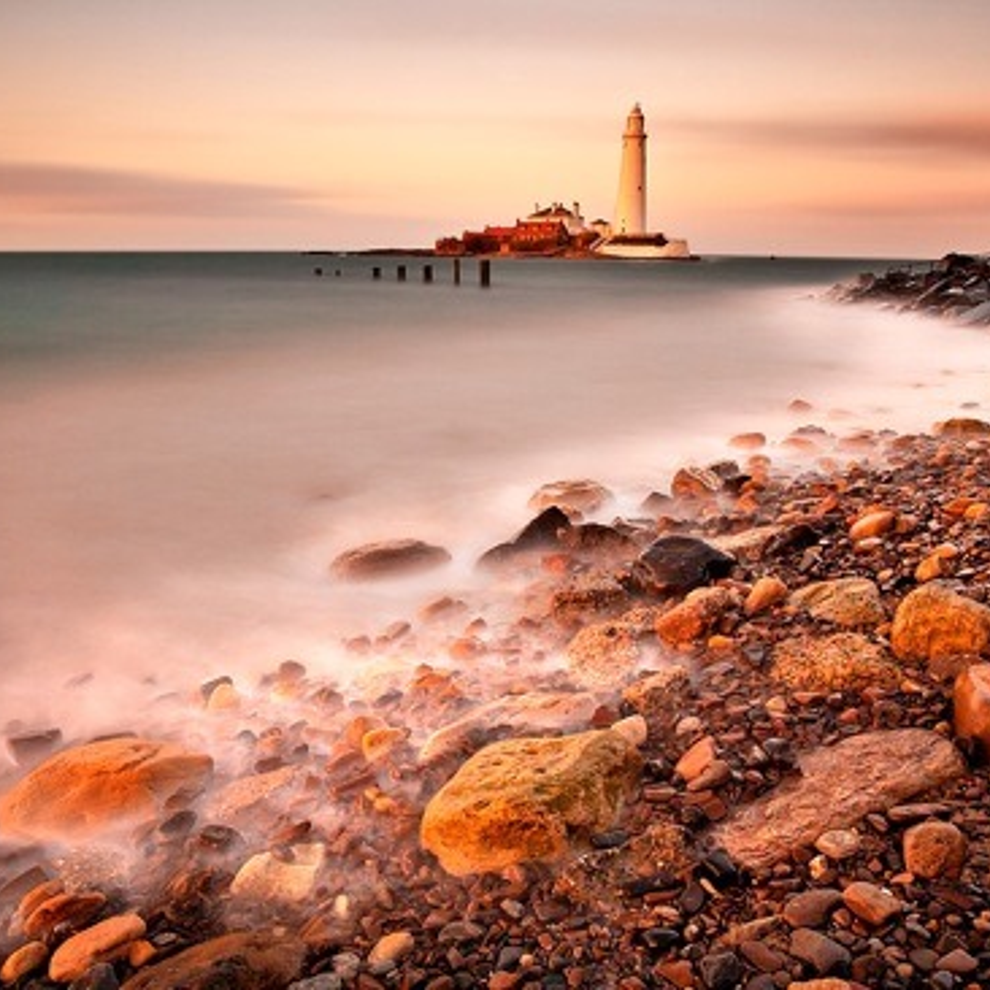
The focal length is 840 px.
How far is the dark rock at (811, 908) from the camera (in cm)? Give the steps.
Opposite edges: (783, 906), (837, 906)
Actual span ~ 13.9 cm
Span in pixels = 837 - 783 = 54 px
Distance from the camera = focal length * actual span / span in pixels = 840 * 13.9 / 54 = 216.2 cm
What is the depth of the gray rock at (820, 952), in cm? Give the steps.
Opposite edges: (791, 932), (846, 967)
Actual span ~ 15.4 cm
Span in pixels = sqrt((846 - 791)**2 + (967 - 932)**2) = 65 px
Distance from the camera = focal length * actual span / span in pixels = 840 * 15.4 / 65 = 199.0 cm
